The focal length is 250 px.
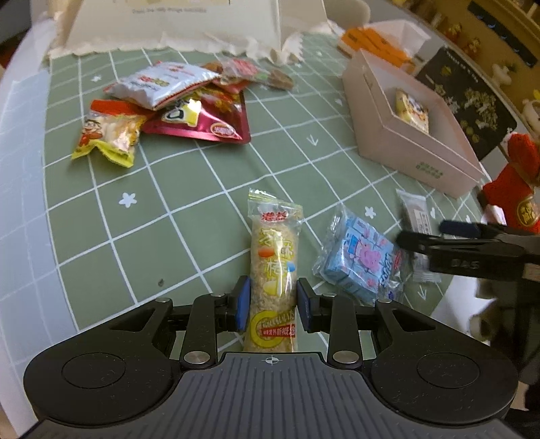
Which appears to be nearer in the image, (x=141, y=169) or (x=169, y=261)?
(x=169, y=261)

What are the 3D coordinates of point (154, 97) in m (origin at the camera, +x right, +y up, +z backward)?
(-0.099, 0.107, -0.180)

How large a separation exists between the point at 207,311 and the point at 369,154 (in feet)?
0.832

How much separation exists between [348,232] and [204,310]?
5.68 inches

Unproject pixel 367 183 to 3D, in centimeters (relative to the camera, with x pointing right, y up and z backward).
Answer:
(10.3, 4.2, -25.5)

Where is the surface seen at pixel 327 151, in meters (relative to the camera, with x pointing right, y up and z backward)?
(0.060, 0.076, -0.260)

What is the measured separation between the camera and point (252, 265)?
0.152 m

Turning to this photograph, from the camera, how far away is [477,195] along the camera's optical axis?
14.06 inches

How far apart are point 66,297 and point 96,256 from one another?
0.038 metres

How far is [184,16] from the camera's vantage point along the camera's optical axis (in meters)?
0.267

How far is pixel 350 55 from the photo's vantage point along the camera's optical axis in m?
0.445

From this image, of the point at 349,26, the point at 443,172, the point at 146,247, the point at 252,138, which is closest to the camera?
the point at 146,247

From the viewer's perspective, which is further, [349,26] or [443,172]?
[349,26]

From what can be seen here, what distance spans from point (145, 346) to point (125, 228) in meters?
0.125

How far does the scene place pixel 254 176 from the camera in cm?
21.5

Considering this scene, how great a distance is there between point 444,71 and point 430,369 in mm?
592

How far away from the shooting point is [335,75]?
0.367 metres

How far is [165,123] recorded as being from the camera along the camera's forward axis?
0.194 meters

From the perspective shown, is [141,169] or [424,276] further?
[424,276]

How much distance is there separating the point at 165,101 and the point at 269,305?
0.599 ft

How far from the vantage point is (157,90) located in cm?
18.4

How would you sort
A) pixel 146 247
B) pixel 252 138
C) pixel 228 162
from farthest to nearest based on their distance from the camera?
1. pixel 252 138
2. pixel 228 162
3. pixel 146 247

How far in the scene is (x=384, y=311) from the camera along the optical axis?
0.272 ft
